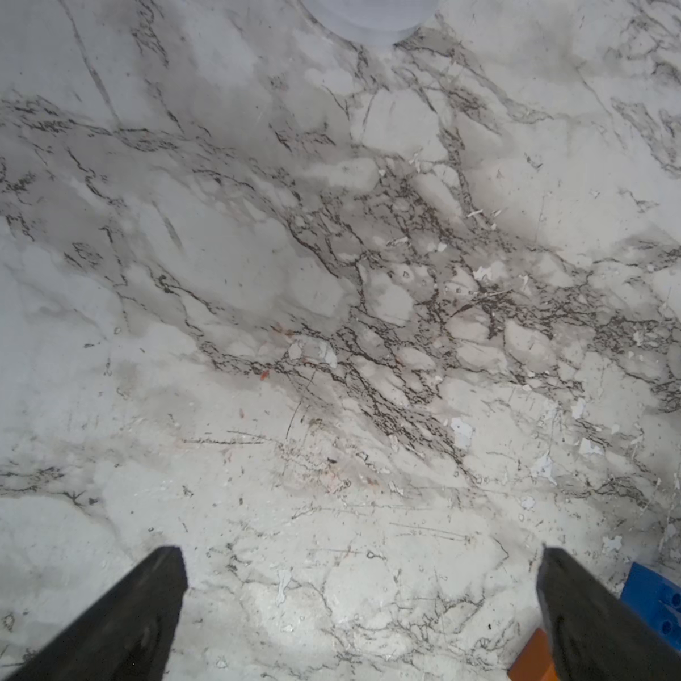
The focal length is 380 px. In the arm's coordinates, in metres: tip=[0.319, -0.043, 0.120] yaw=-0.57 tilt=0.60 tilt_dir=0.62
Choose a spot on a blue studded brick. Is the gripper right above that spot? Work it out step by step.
Blue studded brick: at (659, 601)
Where the gripper would land: (303, 468)
Offset right in the image ≈ 0.204 m
Offset up in the image ≈ -0.078 m
Image right, in the arm's axes = (cos(yaw), sin(yaw)) = (cos(-0.57), sin(-0.57)) = (0.842, -0.540)
Image up, in the arm's axes = (-sin(yaw), cos(yaw)) = (0.540, 0.842)
Move = offset right × image right + offset up × image up = 0.204 × (0.842, -0.540) + (-0.078) × (0.540, 0.842) = (0.130, -0.176) m
Goal = tip + move = (0.319, -0.043) + (0.130, -0.176) = (0.449, -0.219) m
Distance to move = √(0.130² + (-0.176)²) = 0.219 m
Lined up (within 0.02 m)? 0.219 ≥ 0.02, so no
